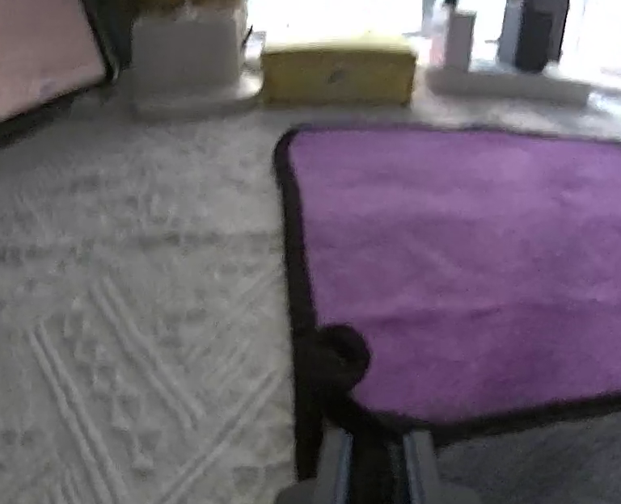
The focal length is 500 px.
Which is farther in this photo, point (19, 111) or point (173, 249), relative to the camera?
point (19, 111)

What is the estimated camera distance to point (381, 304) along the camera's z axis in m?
0.180

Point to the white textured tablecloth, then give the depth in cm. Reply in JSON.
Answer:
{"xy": [14, 385], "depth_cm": 15.2}

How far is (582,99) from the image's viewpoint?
44.8cm

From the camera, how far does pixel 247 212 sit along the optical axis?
24.5cm

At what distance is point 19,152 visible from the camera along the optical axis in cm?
32.9

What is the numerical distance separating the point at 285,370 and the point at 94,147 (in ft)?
0.811

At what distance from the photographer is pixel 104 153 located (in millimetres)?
313

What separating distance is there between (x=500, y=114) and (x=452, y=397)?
323 millimetres

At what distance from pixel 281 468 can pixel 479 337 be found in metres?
0.082

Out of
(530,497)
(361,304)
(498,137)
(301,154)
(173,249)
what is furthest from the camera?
(498,137)

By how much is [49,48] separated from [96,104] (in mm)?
73

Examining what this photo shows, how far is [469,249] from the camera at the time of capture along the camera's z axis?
0.690ft

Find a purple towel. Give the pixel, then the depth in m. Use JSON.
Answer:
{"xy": [523, 256], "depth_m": 0.206}

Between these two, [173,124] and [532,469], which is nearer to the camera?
[532,469]

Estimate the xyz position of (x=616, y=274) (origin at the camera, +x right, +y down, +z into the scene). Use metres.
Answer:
(0.140, 0.006, 0.197)

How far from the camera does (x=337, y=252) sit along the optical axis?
209mm

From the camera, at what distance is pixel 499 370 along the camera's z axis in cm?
15.1

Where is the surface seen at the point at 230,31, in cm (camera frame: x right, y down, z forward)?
(-7.1, -18.7, 38.6)
